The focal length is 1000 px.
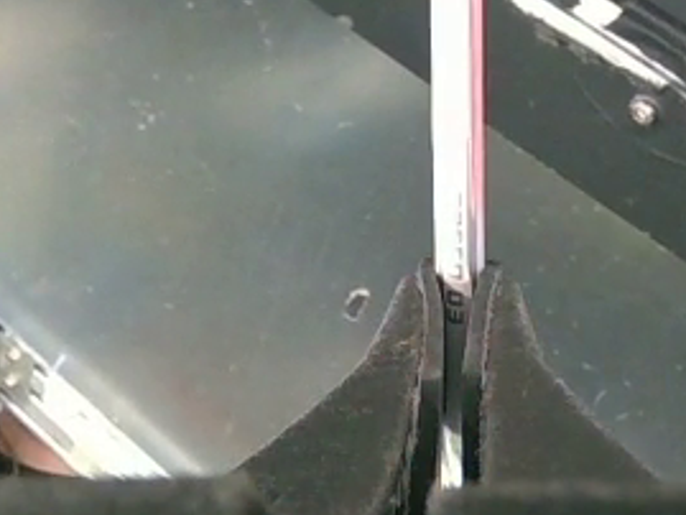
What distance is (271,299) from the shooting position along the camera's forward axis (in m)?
0.546

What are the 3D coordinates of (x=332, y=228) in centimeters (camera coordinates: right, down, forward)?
(-0.4, -1.5, 49.2)

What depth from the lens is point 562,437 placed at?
8.5 centimetres

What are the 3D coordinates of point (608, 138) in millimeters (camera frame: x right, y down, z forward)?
(100, -45, 370)

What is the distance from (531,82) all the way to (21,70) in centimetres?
33.4

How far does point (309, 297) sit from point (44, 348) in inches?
10.78

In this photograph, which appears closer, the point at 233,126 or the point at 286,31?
the point at 286,31

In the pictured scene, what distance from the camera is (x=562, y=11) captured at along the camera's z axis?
0.358 meters

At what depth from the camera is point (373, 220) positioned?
47.1 centimetres

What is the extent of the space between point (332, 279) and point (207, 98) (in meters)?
0.108

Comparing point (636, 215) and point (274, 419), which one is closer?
point (636, 215)

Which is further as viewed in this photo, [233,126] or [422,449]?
[233,126]

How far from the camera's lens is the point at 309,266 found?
51.5 cm

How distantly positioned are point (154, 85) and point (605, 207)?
25.3cm

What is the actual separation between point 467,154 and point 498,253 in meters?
0.303

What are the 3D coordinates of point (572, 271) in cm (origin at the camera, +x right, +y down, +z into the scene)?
(9.5, 0.6, 41.1)

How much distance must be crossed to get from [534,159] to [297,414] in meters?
0.242

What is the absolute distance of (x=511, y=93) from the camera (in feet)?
1.273

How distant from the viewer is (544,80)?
376 millimetres

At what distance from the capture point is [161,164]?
0.552 m

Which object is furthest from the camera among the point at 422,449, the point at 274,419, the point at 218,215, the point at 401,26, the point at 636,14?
the point at 274,419

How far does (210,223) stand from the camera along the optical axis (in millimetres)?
549

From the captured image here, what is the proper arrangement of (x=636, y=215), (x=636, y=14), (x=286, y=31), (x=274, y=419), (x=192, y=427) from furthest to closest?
1. (x=192, y=427)
2. (x=274, y=419)
3. (x=286, y=31)
4. (x=636, y=215)
5. (x=636, y=14)
